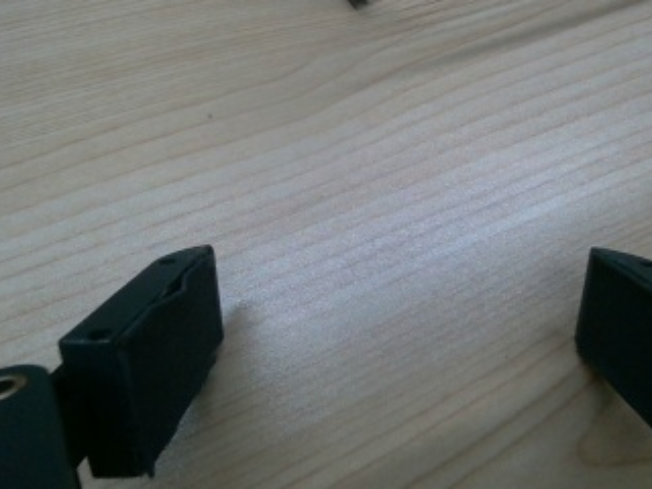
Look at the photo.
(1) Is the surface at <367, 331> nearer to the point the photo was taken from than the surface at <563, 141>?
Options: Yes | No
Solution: Yes
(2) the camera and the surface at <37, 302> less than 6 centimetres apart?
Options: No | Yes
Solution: No
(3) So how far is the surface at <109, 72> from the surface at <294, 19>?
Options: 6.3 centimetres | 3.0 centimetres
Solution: 6.3 centimetres
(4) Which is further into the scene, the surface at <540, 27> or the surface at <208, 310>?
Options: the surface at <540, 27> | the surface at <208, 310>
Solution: the surface at <540, 27>
